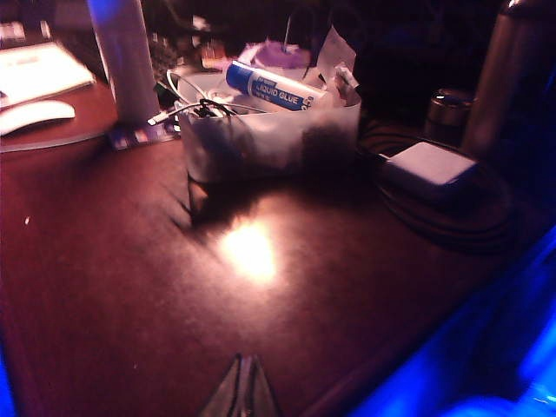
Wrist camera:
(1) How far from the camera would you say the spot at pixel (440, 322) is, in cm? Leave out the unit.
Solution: 32.1
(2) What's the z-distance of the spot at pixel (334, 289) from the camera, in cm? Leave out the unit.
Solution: 34.3
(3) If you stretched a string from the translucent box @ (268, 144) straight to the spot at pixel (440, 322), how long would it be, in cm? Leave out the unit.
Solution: 26.5
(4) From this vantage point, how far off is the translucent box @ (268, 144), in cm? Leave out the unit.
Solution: 46.7
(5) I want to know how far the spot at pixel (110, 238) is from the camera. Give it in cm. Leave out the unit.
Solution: 40.1
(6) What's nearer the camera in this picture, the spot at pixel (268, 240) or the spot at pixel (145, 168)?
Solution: spot at pixel (268, 240)
